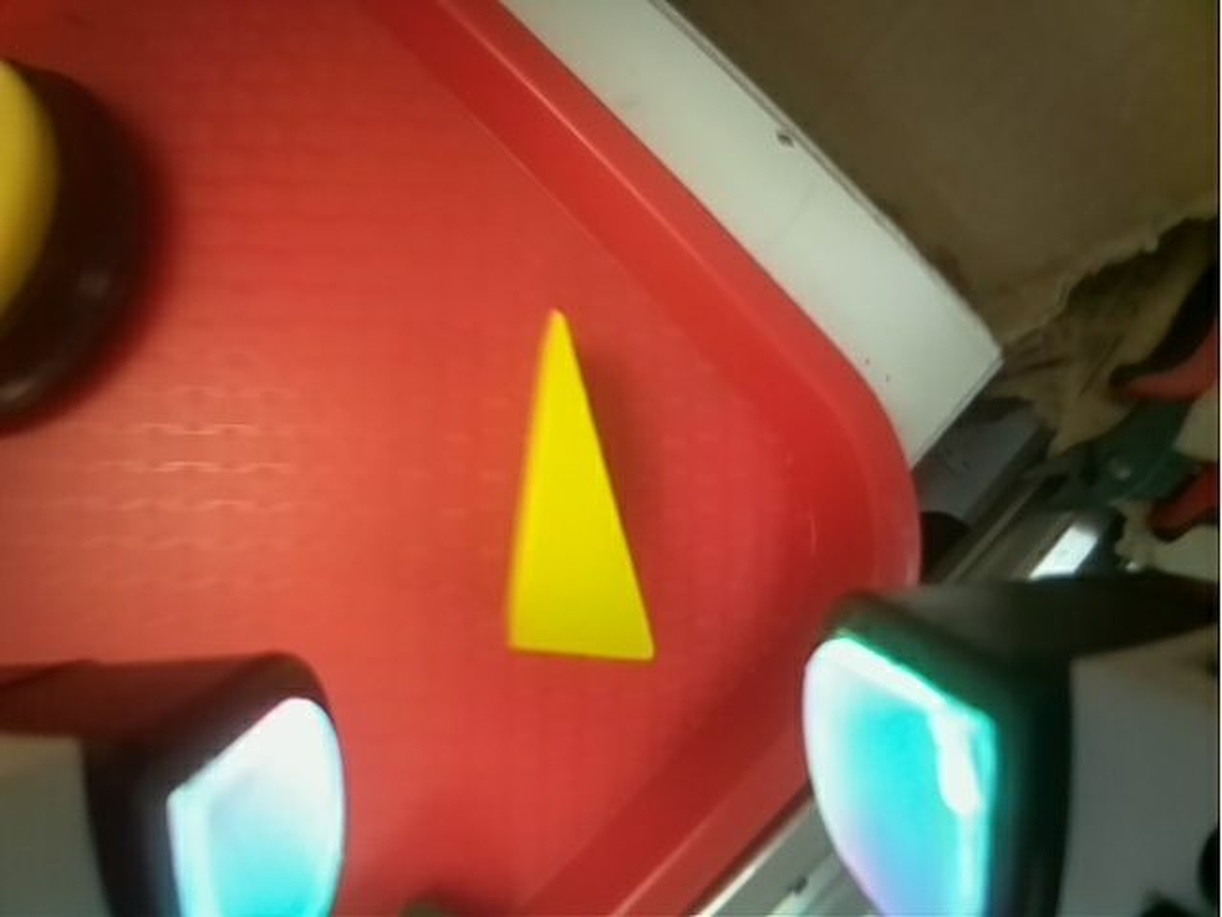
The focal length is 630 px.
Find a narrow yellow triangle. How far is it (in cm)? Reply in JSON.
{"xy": [575, 593], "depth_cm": 10.9}
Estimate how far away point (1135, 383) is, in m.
0.128
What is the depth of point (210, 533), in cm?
13.2
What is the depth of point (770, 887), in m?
0.128
